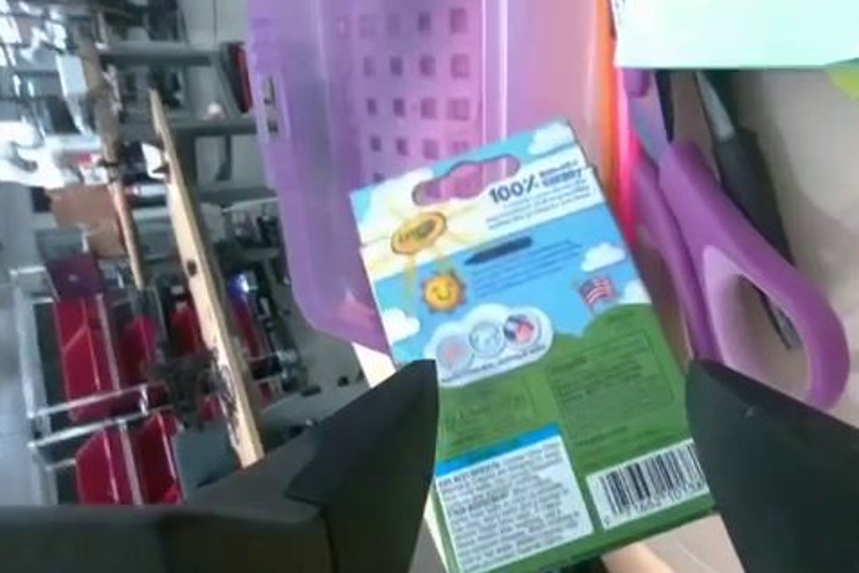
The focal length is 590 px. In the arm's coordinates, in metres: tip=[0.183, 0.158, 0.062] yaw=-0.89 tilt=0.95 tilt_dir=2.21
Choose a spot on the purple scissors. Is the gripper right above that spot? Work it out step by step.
Purple scissors: pixel (735, 276)
Where the gripper would land: (785, 308)
Offset right in the picture ≈ -0.006 m
Offset up in the picture ≈ 0.010 m
Picture right, in the arm's axes = (cos(yaw), sin(yaw)) = (cos(-0.89), sin(-0.89)) = (0.629, -0.777)
Picture up, in the arm's axes = (-sin(yaw), cos(yaw)) = (0.777, 0.629)
Move = offset right × picture right + offset up × picture up = -0.006 × (0.629, -0.777) + 0.010 × (0.777, 0.629) = (0.004, 0.011) m
Target = tip + move = (0.183, 0.158) + (0.004, 0.011) = (0.187, 0.169) m
Length of the move = √(0.004² + 0.011²) = 0.012 m
Lined up (within 0.02 m)? 0.012 < 0.02, so yes
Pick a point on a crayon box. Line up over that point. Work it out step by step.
Crayon box: pixel (526, 346)
Where the gripper would land: (785, 308)
Offset right in the picture ≈ -0.035 m
Offset up in the picture ≈ -0.008 m
Picture right, in the arm's axes = (cos(yaw), sin(yaw)) = (cos(-0.89), sin(-0.89)) = (0.629, -0.777)
Picture up, in the arm's axes = (-sin(yaw), cos(yaw)) = (0.777, 0.629)
Move = offset right × picture right + offset up × picture up = -0.035 × (0.629, -0.777) + (-0.008) × (0.777, 0.629) = (-0.028, 0.022) m
Target = tip + move = (0.183, 0.158) + (-0.028, 0.022) = (0.155, 0.180) m
Length of the move = √((-0.028)² + 0.022²) = 0.036 m
Lined up already (within 0.02 m)? 0.036 ≥ 0.02, so no
